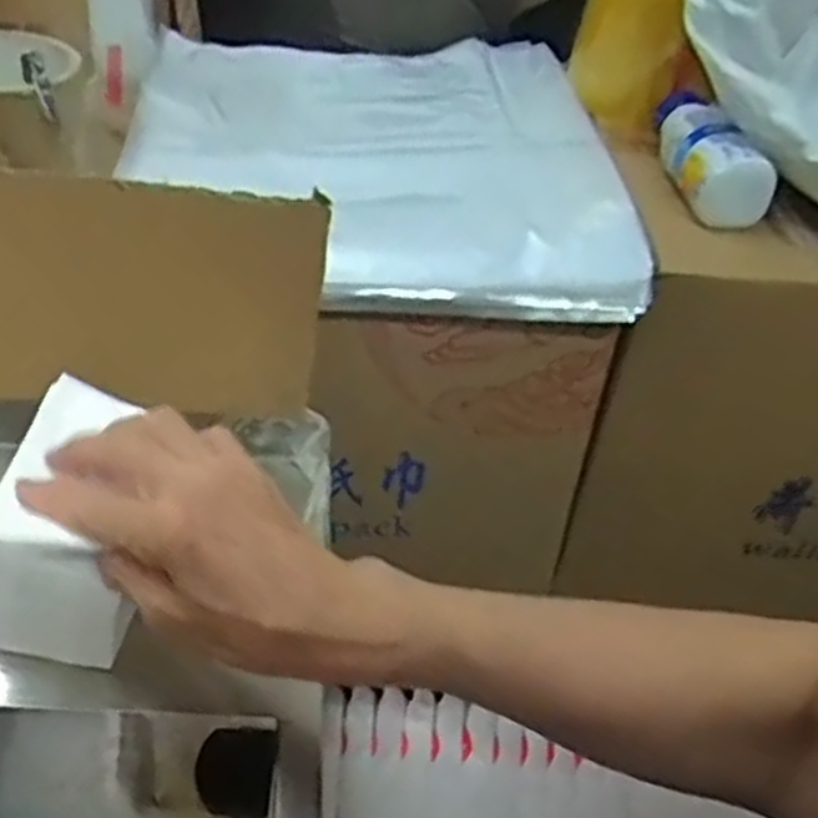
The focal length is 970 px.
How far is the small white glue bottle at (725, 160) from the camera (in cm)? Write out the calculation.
Edges: (659, 106), (764, 216)
Physical size: about 10.5 cm
Size in pixels = sqrt((764 - 659)^2 + (216 - 106)^2) = 152 px
Depth = focal length * physical size / size in pixels = 970 * 10.5 / 152 = 67.0 cm
